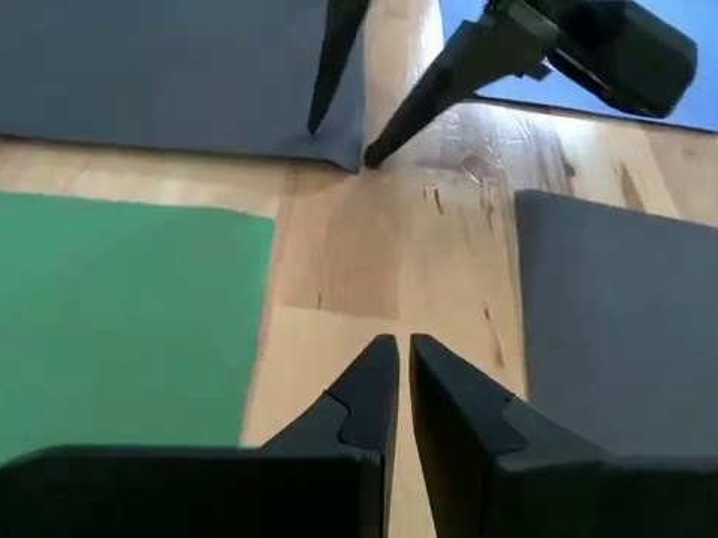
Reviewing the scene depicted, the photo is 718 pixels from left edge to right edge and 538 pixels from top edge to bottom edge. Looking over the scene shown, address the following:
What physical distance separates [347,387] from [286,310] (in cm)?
9.5

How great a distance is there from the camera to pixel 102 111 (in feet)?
0.703

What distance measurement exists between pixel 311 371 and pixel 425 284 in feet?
0.181

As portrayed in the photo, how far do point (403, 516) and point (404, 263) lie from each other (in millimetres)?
89

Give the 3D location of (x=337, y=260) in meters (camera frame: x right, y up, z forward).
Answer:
(-0.008, 0.003, 0.183)

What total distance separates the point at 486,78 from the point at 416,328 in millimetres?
97

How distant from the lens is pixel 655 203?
0.227m

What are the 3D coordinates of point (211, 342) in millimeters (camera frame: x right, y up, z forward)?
(-48, -24, 157)

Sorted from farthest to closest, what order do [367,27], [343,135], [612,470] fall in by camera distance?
[367,27]
[343,135]
[612,470]

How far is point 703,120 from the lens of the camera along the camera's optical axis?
275mm

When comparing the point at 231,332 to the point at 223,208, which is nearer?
the point at 231,332

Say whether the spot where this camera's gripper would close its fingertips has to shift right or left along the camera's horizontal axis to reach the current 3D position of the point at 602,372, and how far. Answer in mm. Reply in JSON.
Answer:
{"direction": "right", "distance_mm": 76}

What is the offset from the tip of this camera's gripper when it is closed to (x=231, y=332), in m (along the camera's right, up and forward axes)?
(-0.053, -0.001, 0.051)

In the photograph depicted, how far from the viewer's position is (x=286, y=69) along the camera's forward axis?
24.9cm

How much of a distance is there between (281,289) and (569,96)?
0.202 m

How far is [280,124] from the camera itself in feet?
0.734

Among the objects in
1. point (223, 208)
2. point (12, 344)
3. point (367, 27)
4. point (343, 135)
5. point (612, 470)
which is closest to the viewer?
point (612, 470)

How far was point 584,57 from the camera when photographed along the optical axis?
0.184m

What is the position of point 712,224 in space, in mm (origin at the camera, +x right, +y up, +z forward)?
(165, 21, 224)

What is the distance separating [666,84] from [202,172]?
178 mm

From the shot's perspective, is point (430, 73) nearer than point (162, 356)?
No

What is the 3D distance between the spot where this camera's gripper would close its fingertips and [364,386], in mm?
34

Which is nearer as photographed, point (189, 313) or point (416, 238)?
point (189, 313)

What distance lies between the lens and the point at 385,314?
172 millimetres

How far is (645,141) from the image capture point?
0.837 ft

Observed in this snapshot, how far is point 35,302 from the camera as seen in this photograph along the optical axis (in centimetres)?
15.7

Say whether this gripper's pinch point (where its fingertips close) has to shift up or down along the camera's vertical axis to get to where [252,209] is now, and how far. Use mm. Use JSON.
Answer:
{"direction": "up", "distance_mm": 44}
